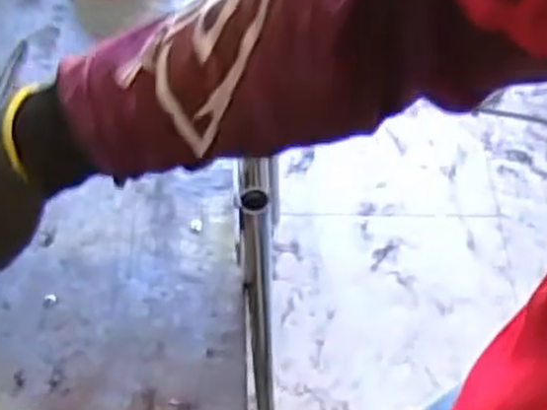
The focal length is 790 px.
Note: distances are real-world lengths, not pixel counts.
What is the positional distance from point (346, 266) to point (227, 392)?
1080mm

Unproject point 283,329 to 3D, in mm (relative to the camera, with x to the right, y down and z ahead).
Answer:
(19, 233, 1450)

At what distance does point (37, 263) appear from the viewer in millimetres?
539

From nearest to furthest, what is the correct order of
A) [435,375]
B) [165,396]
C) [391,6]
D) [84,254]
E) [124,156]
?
[391,6] → [124,156] → [165,396] → [84,254] → [435,375]

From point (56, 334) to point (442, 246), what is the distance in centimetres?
119.6

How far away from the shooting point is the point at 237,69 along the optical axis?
0.38 meters

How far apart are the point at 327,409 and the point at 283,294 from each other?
247mm

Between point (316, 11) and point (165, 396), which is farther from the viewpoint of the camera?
point (165, 396)

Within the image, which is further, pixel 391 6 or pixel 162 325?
pixel 162 325

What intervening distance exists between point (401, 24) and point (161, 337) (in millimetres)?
261

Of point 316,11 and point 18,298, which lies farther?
point 18,298

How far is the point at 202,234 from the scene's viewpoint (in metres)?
0.56

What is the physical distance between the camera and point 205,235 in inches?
21.99

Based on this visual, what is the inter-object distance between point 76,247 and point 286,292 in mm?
978

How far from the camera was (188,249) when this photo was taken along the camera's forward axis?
0.55 m

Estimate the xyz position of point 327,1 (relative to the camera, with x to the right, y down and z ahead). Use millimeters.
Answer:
(23, -87, 348)

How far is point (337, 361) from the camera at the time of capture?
1411mm

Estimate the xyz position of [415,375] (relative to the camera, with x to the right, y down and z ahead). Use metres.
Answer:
(0.250, 0.304, 1.387)

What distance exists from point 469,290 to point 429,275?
7.9 centimetres

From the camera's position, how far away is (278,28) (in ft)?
1.17

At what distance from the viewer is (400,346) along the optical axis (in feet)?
4.69

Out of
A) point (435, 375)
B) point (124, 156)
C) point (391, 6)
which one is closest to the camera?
point (391, 6)

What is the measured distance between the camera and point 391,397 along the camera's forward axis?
136.8 centimetres
